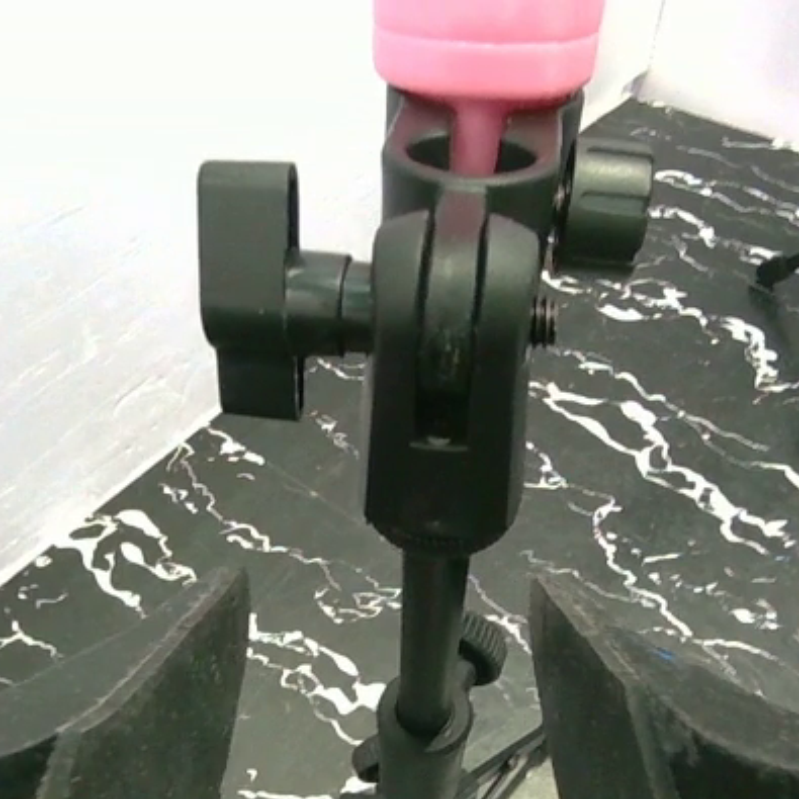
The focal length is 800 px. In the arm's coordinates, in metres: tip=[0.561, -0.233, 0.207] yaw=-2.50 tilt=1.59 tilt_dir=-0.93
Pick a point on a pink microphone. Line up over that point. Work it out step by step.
Pink microphone: at (490, 59)
Going straight down, the gripper lands at: (387, 588)
Error right in the image ≈ 0.014 m
Error up in the image ≈ 0.024 m
Image right, in the arm's axes = (cos(yaw), sin(yaw)) = (cos(-2.50), sin(-2.50)) = (-0.801, -0.598)
Image up, in the arm's axes = (-sin(yaw), cos(yaw)) = (0.598, -0.801)
Move = error right * image right + error up * image up = 0.014 * (-0.801, -0.598) + 0.024 * (0.598, -0.801) = (0.003, -0.028) m
New position = tip + move = (0.561, -0.233) + (0.003, -0.028) = (0.564, -0.261) m
Length of the move = sqrt(0.003^2 + (-0.028)^2) = 0.028 m
Lined up to begin with (within 0.02 m)? 0.028 >= 0.02, so no
